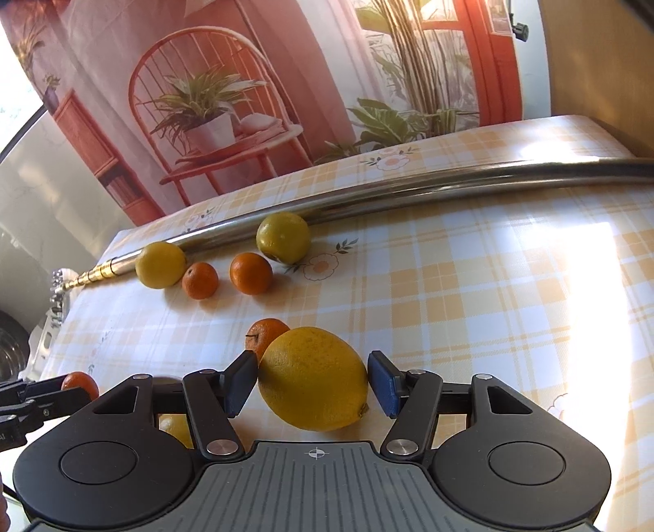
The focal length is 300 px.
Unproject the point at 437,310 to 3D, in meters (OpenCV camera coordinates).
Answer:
(0.082, 0.016, 0.191)

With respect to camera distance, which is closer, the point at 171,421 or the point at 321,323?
the point at 171,421

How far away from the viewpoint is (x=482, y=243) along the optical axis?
0.207 metres

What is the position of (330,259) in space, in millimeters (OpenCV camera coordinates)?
(14, -23, 261)

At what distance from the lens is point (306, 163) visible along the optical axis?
0.700 metres

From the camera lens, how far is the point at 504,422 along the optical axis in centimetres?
6.0

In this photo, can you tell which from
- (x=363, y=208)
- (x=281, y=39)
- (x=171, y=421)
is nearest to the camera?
(x=171, y=421)

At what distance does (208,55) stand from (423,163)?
0.534 meters

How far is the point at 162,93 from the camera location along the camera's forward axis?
0.570 m

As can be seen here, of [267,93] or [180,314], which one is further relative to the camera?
[267,93]

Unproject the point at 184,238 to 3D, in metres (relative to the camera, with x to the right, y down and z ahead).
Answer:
(-0.153, -0.057, 0.338)

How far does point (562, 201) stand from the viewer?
0.194m

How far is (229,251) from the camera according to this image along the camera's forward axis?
0.327 m

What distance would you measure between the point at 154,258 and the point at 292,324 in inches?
7.27

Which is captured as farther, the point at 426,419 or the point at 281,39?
the point at 281,39

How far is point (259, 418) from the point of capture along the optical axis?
192mm

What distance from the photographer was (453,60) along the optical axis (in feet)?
1.359

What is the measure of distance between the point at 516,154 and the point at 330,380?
1.021 ft

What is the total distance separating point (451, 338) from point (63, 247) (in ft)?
4.878

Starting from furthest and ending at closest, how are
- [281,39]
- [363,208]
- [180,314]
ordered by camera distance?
[281,39], [180,314], [363,208]

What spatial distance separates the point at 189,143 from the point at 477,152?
27.21 inches

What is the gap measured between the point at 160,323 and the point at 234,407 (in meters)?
0.248

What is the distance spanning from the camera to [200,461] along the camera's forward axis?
54mm
